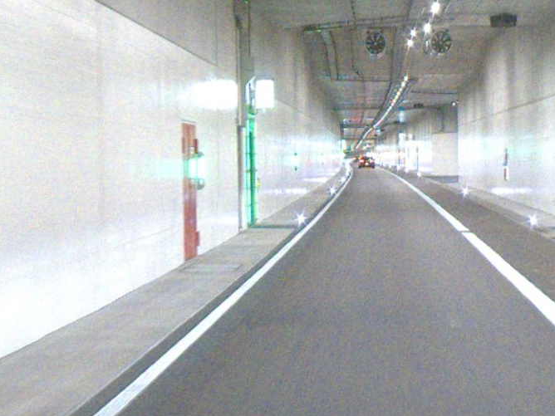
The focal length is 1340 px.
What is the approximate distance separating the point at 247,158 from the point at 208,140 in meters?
6.81

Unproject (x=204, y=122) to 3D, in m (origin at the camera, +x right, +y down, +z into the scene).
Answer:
(-1.19, -1.34, 22.26)

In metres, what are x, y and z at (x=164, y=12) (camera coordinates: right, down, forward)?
(-1.52, -2.52, 18.34)

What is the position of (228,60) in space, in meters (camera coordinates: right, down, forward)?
(-0.94, -2.69, 25.80)

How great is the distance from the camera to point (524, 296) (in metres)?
15.2

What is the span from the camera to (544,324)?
1253 cm

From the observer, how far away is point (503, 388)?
922 centimetres

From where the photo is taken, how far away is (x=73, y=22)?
12883 millimetres

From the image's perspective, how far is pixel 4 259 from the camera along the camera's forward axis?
10543 mm

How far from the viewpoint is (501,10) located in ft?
110

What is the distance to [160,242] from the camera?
17.8 m

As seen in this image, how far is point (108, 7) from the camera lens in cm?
1448

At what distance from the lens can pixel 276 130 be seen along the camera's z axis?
125 ft

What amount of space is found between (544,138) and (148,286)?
2285 cm
